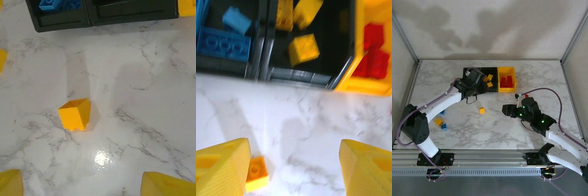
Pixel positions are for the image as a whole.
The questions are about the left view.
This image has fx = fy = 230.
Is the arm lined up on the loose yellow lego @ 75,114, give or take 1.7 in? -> No.
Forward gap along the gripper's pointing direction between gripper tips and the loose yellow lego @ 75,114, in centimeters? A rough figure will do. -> The loose yellow lego @ 75,114 is 18 cm ahead.
